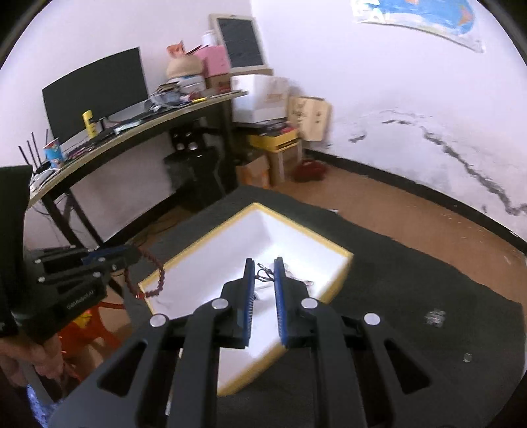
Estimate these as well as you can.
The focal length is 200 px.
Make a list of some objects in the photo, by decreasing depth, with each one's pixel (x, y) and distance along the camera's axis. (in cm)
1. brown cardboard box: [283, 162], 143.1 cm
2. brown cardboard box: [311, 115], 134.5 cm
3. brown cardboard box: [256, 173], 127.5 cm
4. white box: [266, 99], 120.8 cm
5. brown cardboard box: [221, 83], 114.5 cm
6. white box: [197, 276], 41.3 cm

